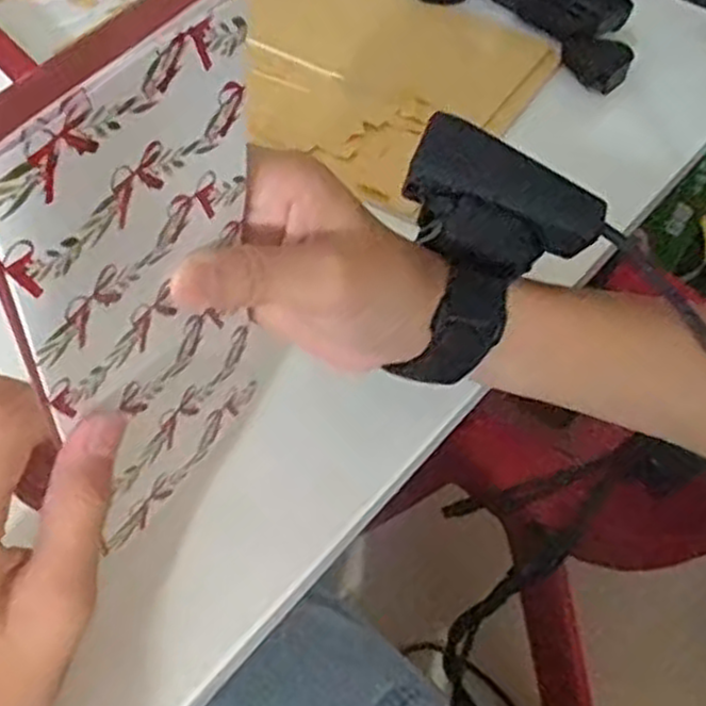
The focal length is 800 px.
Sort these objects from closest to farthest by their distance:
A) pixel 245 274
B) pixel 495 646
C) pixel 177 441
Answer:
1. pixel 245 274
2. pixel 177 441
3. pixel 495 646

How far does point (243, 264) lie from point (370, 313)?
4.6 cm

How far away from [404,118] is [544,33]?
0.14 metres

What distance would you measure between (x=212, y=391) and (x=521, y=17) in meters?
0.38

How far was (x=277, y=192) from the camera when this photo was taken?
256mm

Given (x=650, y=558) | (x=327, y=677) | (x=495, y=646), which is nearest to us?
(x=327, y=677)

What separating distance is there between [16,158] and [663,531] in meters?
0.57

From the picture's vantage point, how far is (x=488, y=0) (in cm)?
54.4

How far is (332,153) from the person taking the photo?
43.2 centimetres

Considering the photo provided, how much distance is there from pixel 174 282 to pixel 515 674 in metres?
0.66

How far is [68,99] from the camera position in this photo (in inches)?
6.30

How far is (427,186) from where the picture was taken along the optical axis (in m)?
0.29

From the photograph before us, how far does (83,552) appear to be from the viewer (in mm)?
214

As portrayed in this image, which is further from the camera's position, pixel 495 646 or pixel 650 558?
pixel 495 646

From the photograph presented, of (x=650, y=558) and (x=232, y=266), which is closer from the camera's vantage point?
(x=232, y=266)

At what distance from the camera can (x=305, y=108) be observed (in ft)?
1.49

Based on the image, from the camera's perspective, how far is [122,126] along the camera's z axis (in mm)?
178

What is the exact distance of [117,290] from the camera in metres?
0.21

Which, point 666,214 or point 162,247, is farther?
point 666,214

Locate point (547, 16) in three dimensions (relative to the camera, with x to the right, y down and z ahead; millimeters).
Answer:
(129, -225, 527)

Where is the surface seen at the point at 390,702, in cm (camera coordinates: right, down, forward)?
(1.6, 16.4, 39.8)

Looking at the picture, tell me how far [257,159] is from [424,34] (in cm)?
31.3

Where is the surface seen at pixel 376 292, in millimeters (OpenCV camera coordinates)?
(7, -21, 263)
